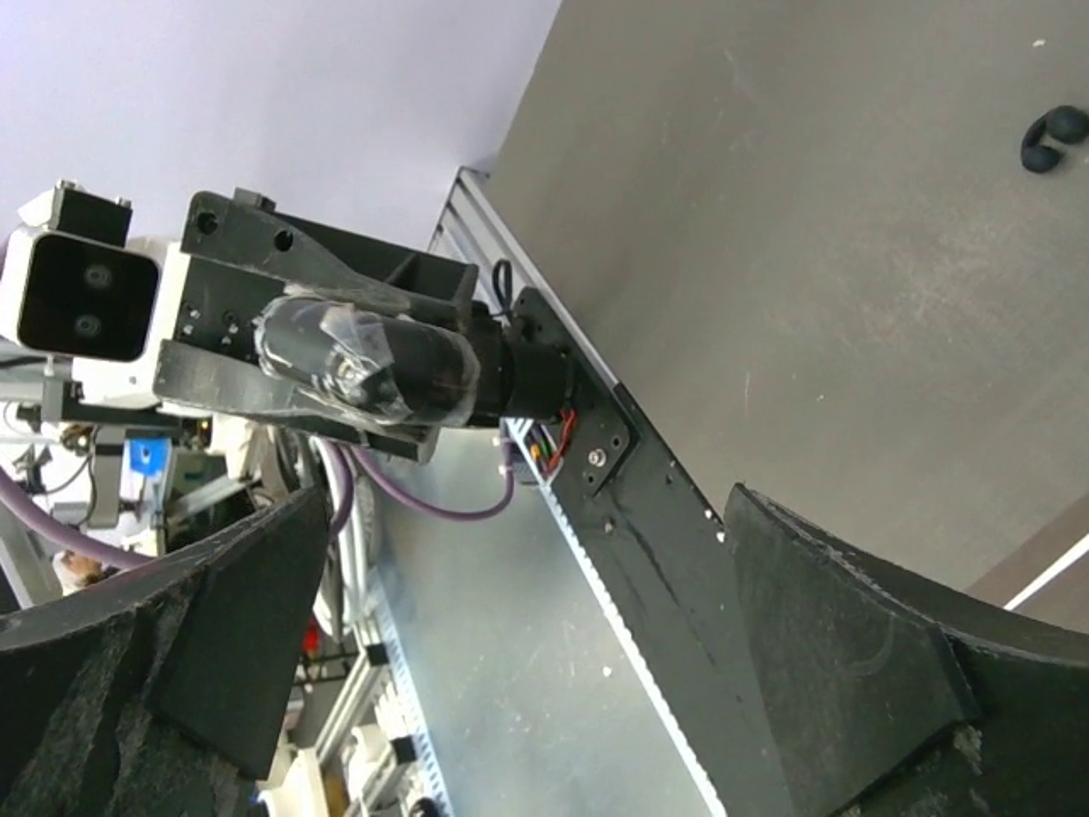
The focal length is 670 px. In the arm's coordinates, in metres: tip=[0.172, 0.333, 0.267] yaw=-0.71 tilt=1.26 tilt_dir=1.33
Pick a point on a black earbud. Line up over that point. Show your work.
Black earbud: at (1060, 118)
Spot straight below the gripper: (986, 510)
Gap right in the picture ≈ 0.047 m
Gap up in the picture ≈ 0.162 m
Picture right, in the arm's axes = (cos(yaw), sin(yaw)) = (cos(-0.71), sin(-0.71)) = (0.758, -0.652)
Picture up, in the arm's axes = (-sin(yaw), cos(yaw)) = (0.652, 0.758)
Move = gap right × picture right + gap up × picture up = 0.047 × (0.758, -0.652) + 0.162 × (0.652, 0.758) = (0.141, 0.092) m
Target = tip + move = (0.172, 0.333) + (0.141, 0.092) = (0.313, 0.425) m
Length of the move = √(0.141² + 0.092²) = 0.168 m
Lined up before the move (within 0.02 m)? 0.168 ≥ 0.02, so no
